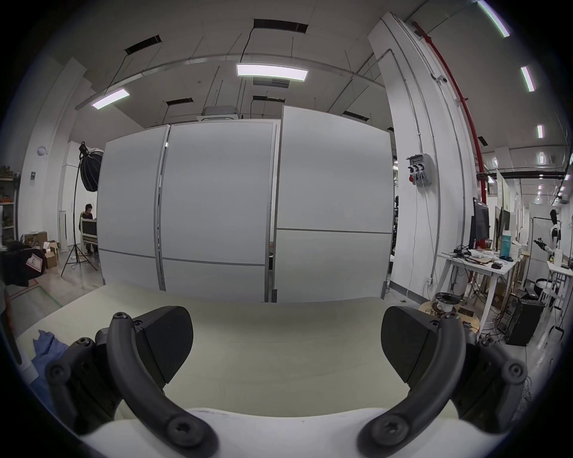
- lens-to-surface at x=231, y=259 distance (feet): 4
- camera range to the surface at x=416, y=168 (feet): 5
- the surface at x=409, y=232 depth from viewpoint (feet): 6
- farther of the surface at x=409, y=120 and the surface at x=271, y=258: surface at x=409, y=120
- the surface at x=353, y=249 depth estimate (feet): 5
